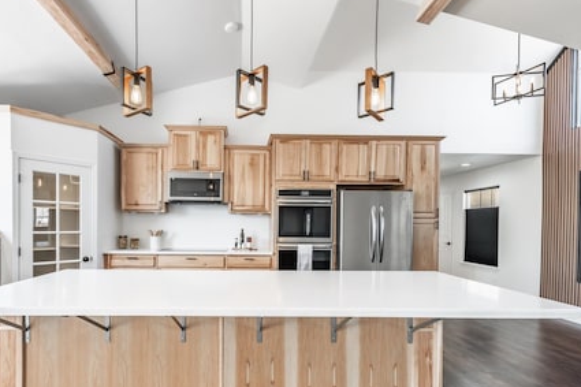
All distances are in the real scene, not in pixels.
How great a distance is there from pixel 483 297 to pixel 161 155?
3.85 metres

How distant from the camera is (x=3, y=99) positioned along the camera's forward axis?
12.0ft

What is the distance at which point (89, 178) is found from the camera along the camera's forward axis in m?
3.70

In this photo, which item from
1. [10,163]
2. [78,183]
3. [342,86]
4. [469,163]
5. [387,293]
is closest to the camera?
[387,293]

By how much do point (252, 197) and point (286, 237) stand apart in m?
0.73

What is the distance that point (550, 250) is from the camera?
5.20 metres

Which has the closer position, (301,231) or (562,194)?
(301,231)

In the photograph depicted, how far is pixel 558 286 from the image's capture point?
5041 millimetres

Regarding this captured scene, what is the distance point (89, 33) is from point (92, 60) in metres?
0.29

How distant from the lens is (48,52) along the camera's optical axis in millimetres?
3086

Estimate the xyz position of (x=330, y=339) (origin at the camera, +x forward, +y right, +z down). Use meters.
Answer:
(1.79, 0.20, 0.78)

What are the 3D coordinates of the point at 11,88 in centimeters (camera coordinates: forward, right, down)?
(350, -301, -113)

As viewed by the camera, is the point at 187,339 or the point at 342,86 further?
the point at 342,86

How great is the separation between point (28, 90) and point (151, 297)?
361cm

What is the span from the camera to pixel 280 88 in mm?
5029

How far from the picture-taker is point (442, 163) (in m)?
6.05

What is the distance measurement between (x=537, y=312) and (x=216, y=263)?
330cm

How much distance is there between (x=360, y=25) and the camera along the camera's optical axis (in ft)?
13.4

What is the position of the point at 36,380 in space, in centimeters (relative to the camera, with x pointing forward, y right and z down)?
(155, -131, 96)

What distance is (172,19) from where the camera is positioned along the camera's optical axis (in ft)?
11.0

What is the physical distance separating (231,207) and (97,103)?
7.43 ft

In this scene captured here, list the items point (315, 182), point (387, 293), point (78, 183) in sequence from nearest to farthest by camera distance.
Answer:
point (387, 293)
point (78, 183)
point (315, 182)

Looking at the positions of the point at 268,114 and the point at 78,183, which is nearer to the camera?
the point at 78,183
